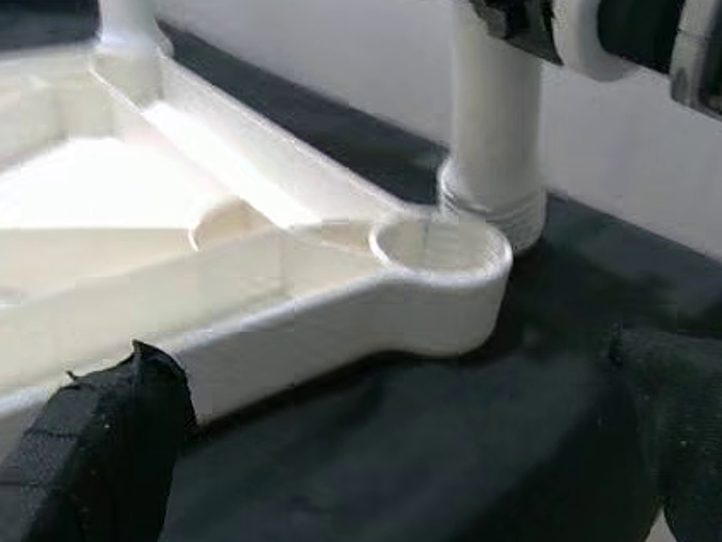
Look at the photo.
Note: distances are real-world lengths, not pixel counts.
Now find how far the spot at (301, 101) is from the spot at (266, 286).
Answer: Approx. 27.2 centimetres.
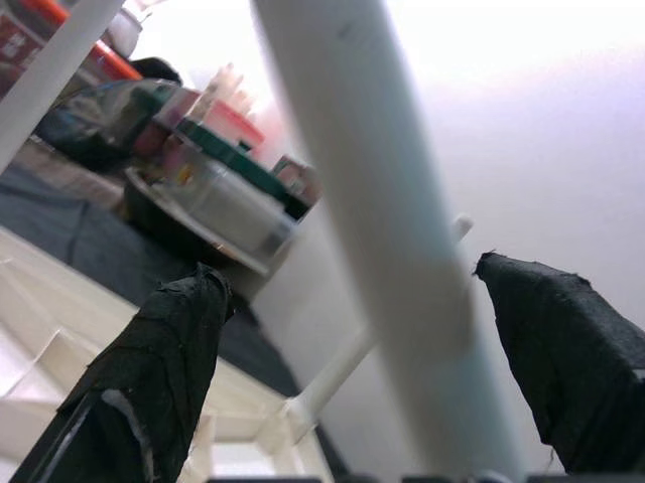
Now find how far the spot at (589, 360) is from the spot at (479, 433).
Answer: Approx. 4.2 centimetres.
